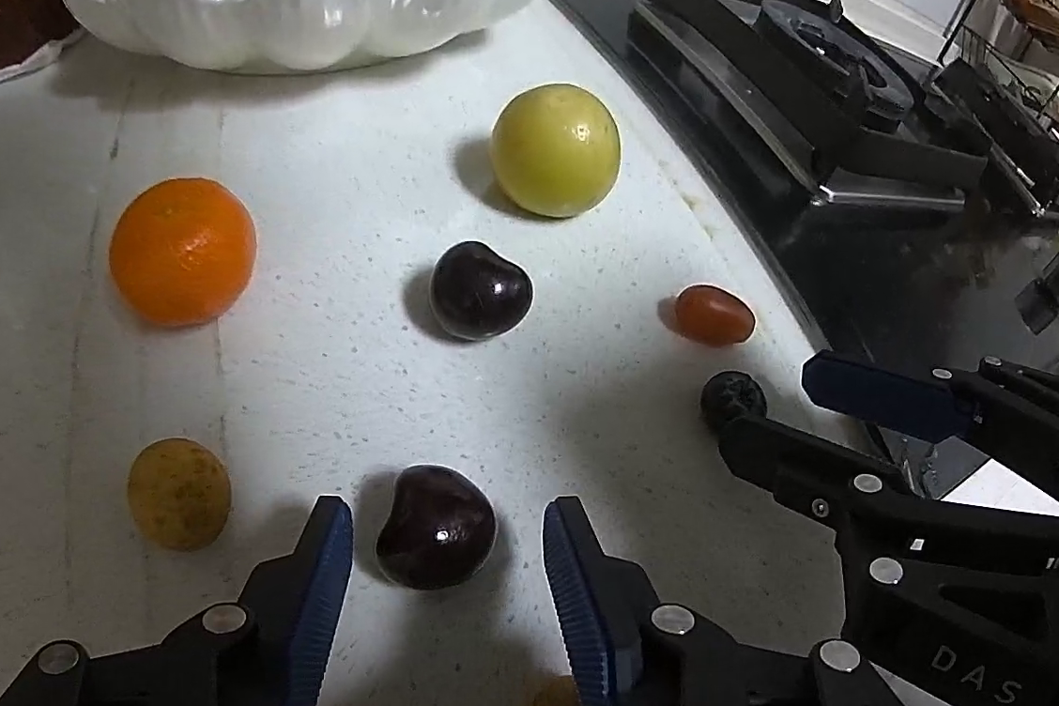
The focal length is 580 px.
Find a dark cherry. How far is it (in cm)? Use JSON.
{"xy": [437, 525], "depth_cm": 12.1}
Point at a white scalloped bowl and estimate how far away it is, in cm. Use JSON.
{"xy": [314, 7], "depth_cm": 17.6}
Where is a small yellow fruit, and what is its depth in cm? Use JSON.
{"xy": [178, 492], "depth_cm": 11.7}
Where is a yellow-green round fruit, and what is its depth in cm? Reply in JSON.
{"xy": [555, 151], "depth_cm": 17.8}
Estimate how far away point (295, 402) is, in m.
0.16
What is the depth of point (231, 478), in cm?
14.2
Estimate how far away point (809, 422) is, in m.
0.17
